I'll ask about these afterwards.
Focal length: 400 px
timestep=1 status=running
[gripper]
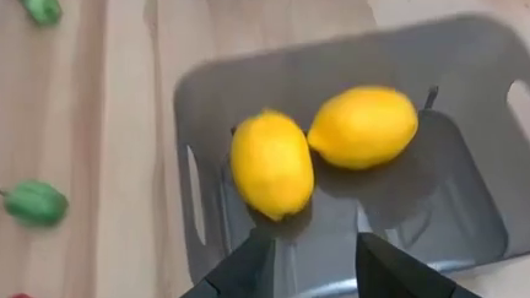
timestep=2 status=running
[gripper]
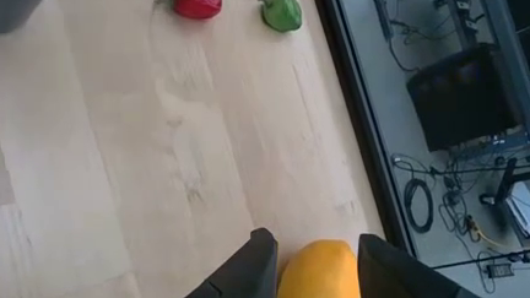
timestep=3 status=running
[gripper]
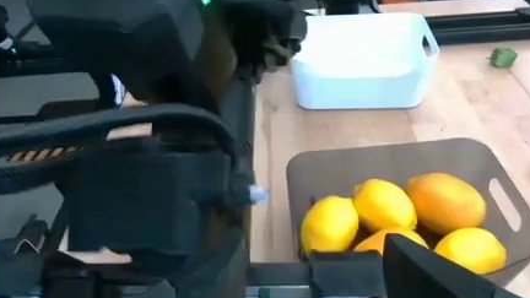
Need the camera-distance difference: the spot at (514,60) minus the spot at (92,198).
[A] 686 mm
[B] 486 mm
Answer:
[B] 486 mm
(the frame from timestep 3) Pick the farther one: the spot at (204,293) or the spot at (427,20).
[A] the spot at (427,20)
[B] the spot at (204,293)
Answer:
[A] the spot at (427,20)
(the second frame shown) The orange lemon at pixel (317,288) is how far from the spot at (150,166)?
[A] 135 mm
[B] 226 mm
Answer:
[A] 135 mm
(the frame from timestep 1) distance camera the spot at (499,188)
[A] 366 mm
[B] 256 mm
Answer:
[B] 256 mm
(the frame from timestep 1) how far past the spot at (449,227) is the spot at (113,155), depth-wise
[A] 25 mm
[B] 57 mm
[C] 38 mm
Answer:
[B] 57 mm
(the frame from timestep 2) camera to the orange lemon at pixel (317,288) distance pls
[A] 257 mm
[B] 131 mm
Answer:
[A] 257 mm
